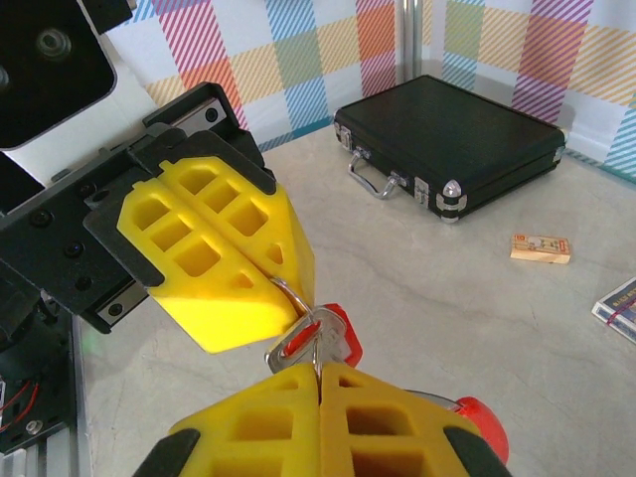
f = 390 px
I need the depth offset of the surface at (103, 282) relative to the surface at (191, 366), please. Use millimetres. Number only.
-273
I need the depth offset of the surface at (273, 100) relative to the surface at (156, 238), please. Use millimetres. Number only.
639
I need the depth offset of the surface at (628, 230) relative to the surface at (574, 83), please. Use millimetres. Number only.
-99
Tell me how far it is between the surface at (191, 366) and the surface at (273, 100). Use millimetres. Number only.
526
